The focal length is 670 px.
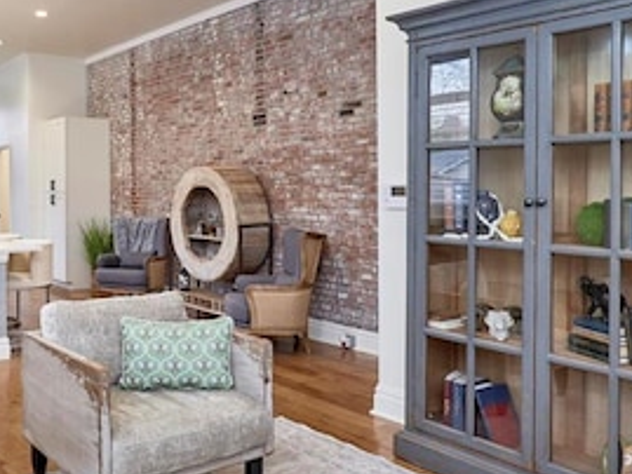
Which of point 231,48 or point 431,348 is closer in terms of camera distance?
point 431,348

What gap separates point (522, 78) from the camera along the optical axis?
3.01 meters

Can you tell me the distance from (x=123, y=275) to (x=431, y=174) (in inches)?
168

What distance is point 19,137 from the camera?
336 inches

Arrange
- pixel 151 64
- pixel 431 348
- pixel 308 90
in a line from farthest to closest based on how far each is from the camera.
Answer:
pixel 151 64
pixel 308 90
pixel 431 348

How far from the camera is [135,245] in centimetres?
717

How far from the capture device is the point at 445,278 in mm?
3352

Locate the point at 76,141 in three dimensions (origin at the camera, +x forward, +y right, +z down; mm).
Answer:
(7968, -2994, -1184)

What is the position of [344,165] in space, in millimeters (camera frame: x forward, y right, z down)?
(5530, 193, -585)

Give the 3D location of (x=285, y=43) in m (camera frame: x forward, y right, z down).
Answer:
(5.97, -0.29, -1.74)

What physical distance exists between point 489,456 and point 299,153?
10.8 feet

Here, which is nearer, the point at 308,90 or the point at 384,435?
the point at 384,435

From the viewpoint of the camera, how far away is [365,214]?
5.42m

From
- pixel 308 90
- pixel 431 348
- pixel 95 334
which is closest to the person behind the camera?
pixel 95 334

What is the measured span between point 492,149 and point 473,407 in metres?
1.15

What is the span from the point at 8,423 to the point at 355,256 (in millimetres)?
2919

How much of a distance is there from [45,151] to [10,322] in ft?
9.97

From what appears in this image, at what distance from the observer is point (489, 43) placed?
3.07 metres

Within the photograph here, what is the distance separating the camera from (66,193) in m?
7.92

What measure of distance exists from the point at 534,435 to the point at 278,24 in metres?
4.21

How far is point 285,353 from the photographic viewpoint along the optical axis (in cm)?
549

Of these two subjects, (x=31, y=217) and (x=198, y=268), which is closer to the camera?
(x=198, y=268)

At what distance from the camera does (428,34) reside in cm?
327
